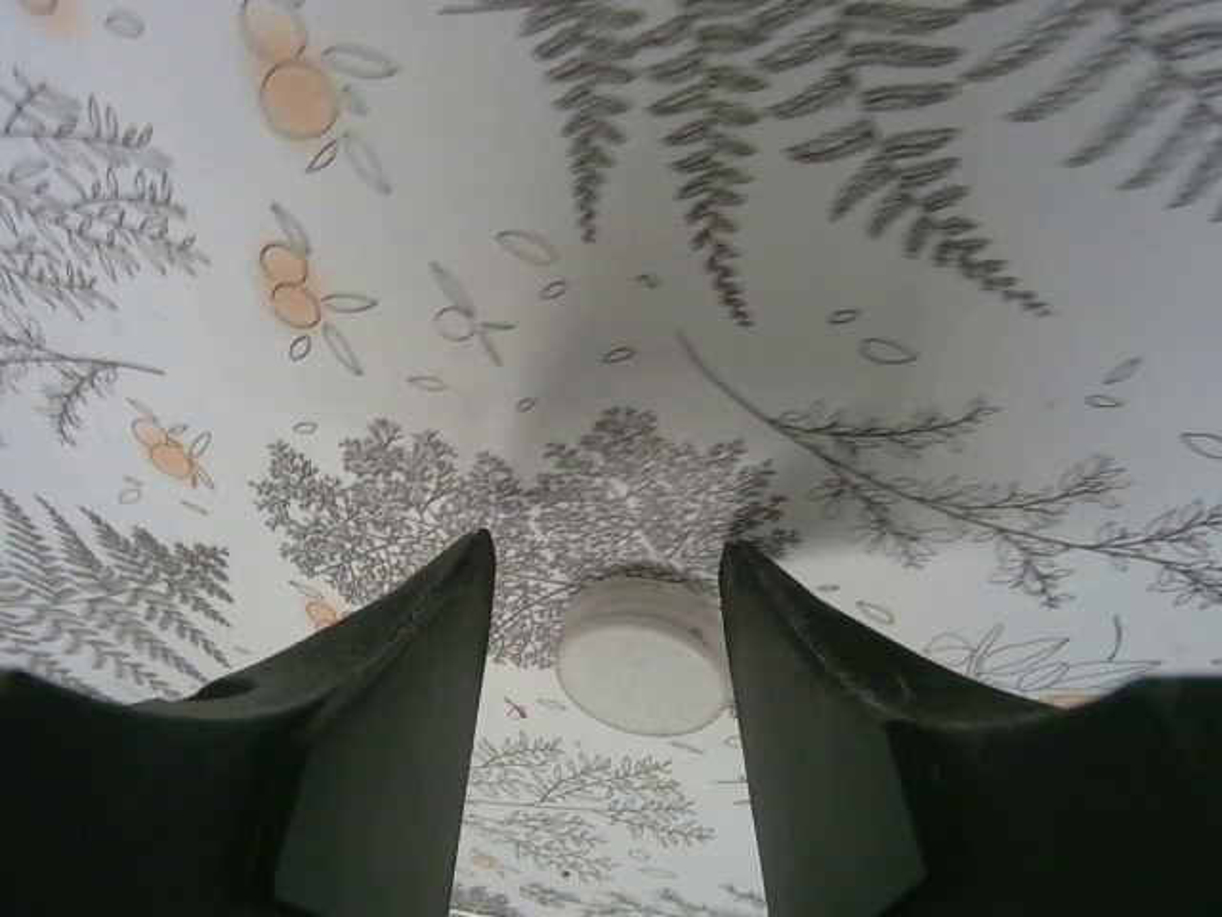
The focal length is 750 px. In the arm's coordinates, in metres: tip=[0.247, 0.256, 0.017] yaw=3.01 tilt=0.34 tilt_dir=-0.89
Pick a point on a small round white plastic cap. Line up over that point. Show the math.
Small round white plastic cap: pixel (642, 658)
Where the gripper would land: (614, 531)
Error right in the image ~ 0.008 m
Error up in the image ~ -0.026 m
Image right, in the arm's axes = (cos(yaw), sin(yaw)) = (cos(3.01), sin(3.01)) = (-0.991, 0.131)
Image up, in the arm's axes = (-sin(yaw), cos(yaw)) = (-0.131, -0.991)
Move = error right * image right + error up * image up = 0.008 * (-0.991, 0.131) + (-0.026) * (-0.131, -0.991) = (-0.005, 0.027) m
Goal = tip + move = (0.247, 0.256) + (-0.005, 0.027) = (0.242, 0.283) m
Distance to move = sqrt((-0.005)**2 + 0.027**2) = 0.027 m
Lined up to begin with (within 0.02 m)? 0.027 >= 0.02, so no
